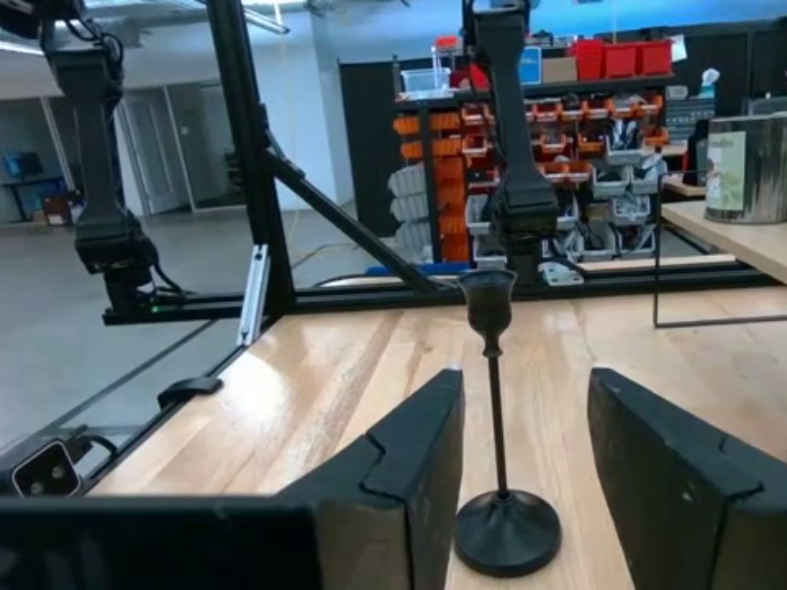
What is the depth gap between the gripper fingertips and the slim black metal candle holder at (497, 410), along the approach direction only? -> 164 millimetres
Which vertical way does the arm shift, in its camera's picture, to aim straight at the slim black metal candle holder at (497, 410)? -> down
